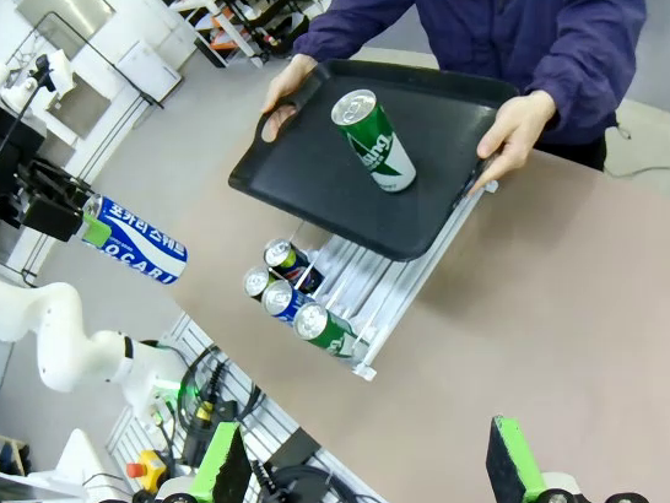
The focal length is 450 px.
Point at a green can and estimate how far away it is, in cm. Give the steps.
Pixel: (358, 115)
Edges: (357, 154), (393, 129)
Size in the image = √((393 − 357)² + (154 − 129)²) = 44 px
True size ≈ 5.0 cm
Distance from the camera = focal length × true size ÷ size in the image = 450 × 5.0 ÷ 44 = 51.1 cm
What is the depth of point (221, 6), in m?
2.468
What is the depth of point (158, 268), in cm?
45.3
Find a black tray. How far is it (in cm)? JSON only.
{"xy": [307, 173], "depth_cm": 65.1}
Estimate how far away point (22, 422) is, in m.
2.808
